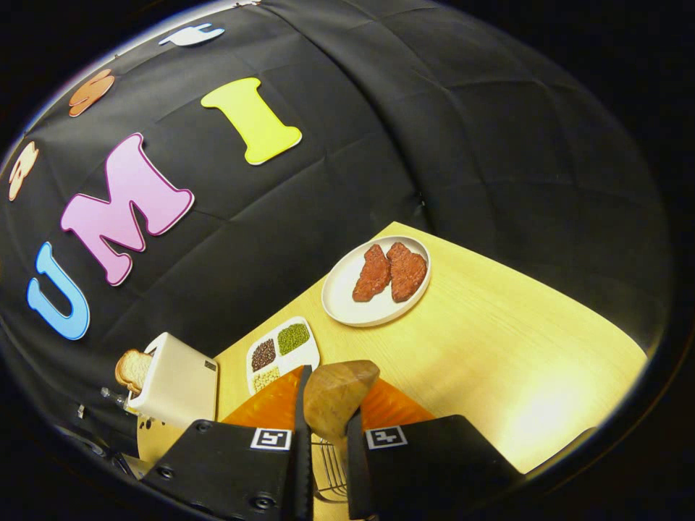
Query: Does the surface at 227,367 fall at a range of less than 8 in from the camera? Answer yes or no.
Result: No.
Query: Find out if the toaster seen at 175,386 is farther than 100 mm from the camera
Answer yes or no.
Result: Yes.
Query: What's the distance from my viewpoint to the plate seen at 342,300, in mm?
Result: 402 mm.
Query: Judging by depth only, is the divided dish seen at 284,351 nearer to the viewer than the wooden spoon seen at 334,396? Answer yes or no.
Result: No.
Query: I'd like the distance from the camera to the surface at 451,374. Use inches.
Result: 8.4 in.
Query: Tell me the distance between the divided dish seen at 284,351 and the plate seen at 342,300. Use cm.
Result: 14.5 cm.
